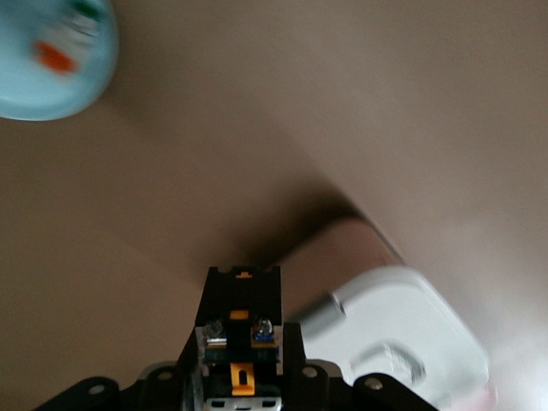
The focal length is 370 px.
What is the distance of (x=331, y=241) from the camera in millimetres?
490

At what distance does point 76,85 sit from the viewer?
0.369 m

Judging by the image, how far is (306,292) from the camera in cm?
43.6

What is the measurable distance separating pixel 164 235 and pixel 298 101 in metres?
0.249

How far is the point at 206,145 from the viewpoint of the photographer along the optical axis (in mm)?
437

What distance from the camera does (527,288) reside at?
2.271ft

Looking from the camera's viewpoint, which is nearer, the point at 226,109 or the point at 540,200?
the point at 226,109

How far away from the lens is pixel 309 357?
1.446ft

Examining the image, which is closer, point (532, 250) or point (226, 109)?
point (226, 109)

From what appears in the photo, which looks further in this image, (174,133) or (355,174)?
(355,174)

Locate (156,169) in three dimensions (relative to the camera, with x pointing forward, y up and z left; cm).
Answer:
(44.4, 4.4, 14.2)

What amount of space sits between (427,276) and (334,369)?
55.6 cm

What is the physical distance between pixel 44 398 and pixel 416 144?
0.746m

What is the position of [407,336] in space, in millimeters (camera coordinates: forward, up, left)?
(448, -159, -162)

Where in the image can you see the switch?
(241,378)

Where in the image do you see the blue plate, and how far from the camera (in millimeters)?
[20, 78], 363 millimeters

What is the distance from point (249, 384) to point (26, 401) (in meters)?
0.730

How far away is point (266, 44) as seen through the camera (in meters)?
0.387

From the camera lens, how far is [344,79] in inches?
16.57
